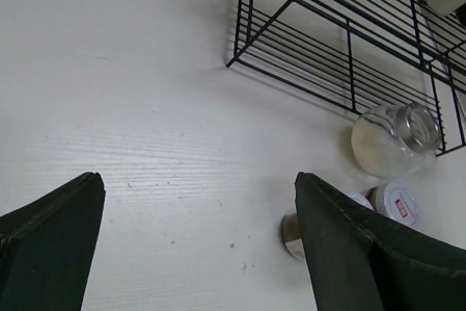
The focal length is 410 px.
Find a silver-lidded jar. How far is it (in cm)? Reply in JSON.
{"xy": [394, 137], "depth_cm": 52.8}
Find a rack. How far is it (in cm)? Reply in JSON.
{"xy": [311, 59], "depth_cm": 62.8}
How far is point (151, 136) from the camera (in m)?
0.445
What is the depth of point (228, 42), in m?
0.556
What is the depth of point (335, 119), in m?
0.606
